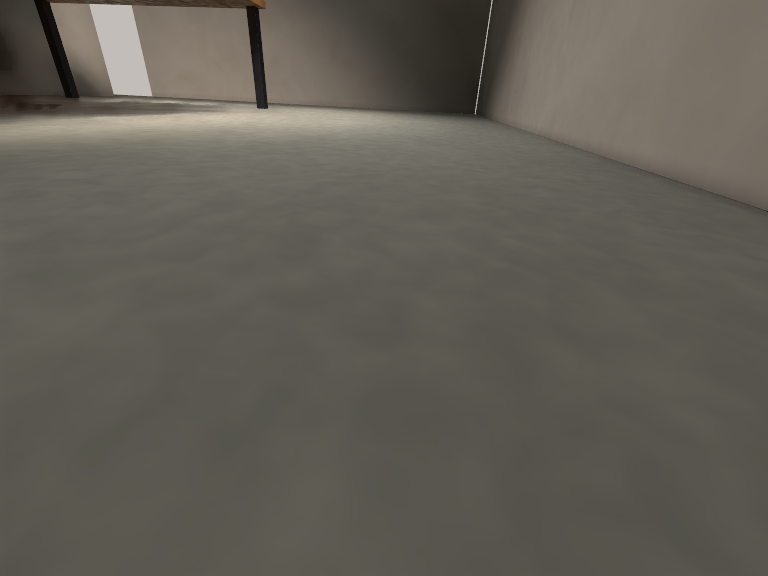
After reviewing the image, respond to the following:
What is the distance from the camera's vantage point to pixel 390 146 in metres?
1.072

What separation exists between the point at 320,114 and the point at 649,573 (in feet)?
9.559

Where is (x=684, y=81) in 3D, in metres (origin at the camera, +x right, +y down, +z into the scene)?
(0.645, -0.443, 0.763)

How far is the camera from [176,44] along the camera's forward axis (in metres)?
4.642

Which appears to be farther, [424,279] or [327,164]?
[327,164]

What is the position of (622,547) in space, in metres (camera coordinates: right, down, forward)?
(0.079, 0.086, 0.118)

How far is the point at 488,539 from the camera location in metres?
0.118

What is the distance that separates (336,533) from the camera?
11.7 cm

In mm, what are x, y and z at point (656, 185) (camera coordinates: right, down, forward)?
(539, -203, 704)

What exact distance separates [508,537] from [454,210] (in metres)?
0.404

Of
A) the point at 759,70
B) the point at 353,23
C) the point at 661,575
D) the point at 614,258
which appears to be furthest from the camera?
the point at 353,23

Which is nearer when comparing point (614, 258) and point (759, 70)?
point (614, 258)

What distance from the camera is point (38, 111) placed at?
1.639 meters

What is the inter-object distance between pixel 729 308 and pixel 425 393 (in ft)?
0.849

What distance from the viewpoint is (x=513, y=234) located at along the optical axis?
397mm

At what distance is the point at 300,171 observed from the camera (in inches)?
26.05

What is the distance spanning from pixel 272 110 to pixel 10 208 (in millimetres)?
2822

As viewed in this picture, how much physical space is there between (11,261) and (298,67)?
17.079ft

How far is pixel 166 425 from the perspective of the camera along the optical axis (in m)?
0.152

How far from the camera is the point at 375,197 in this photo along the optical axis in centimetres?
51.5

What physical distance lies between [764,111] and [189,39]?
5876mm

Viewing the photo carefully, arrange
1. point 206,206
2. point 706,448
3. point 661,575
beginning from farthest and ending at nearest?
1. point 206,206
2. point 706,448
3. point 661,575

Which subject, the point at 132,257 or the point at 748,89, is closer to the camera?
the point at 132,257
